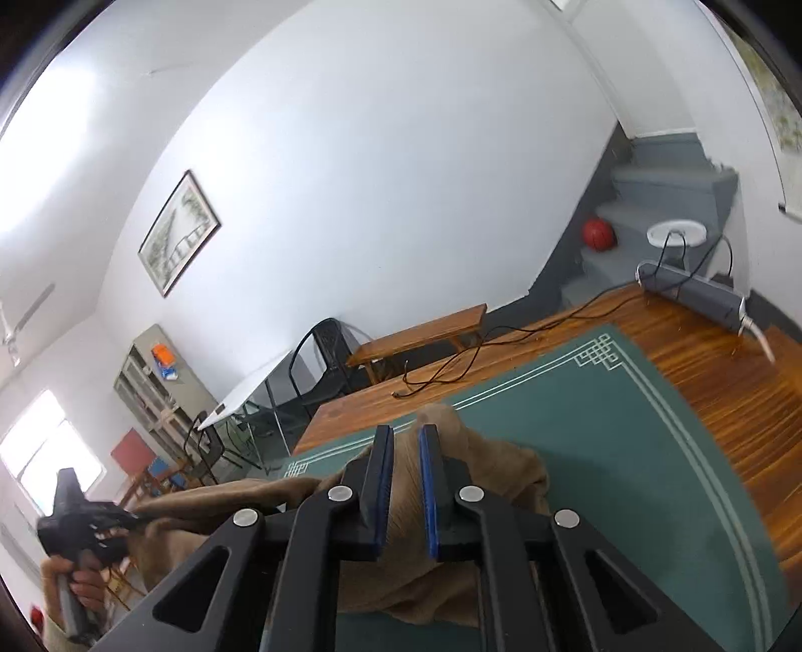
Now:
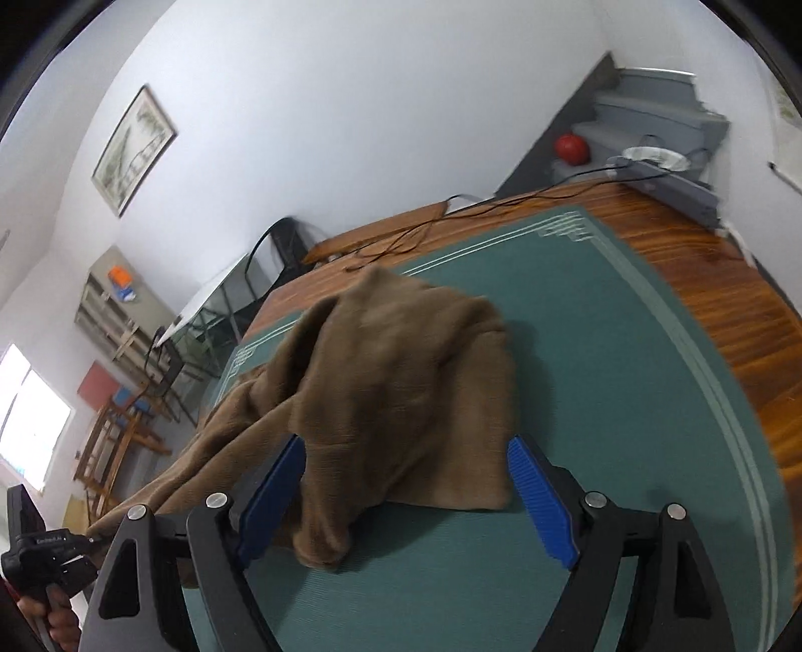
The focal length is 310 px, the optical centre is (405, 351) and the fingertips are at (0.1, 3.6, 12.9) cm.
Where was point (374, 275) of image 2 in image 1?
[429, 420]
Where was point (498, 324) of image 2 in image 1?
[538, 473]
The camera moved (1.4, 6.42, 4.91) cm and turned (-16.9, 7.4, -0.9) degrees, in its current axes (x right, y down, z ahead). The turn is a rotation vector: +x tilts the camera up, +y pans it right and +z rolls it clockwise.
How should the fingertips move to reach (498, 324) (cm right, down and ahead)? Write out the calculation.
Same point in image 1: (538, 473)
Lens distortion: too large to triangulate
Estimated depth ≈ 27.2 cm
Right of the camera ≈ 8.4 cm
Down from the camera ≈ -2.4 cm
Offset = (right, down, depth) − fingertips = (8.4, -2.4, 27.2) − (0.1, 3.6, 12.9) = (8.3, -6.0, 14.3) cm
Between the fingers? no
